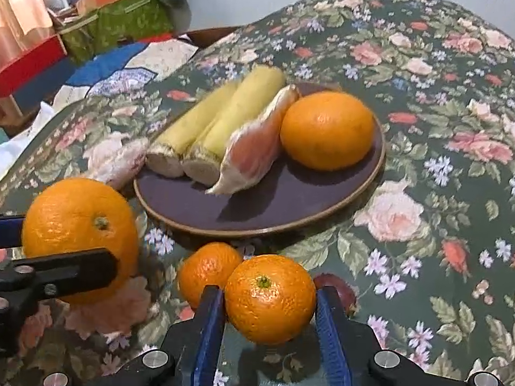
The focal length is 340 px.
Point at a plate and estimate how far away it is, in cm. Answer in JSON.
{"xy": [277, 209], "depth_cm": 21.3}
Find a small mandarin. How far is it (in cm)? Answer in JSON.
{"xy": [270, 298], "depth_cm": 10.7}
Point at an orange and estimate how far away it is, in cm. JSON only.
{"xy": [80, 233], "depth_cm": 13.8}
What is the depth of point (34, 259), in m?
0.11
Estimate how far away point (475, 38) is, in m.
0.39
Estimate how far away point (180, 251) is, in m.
0.21
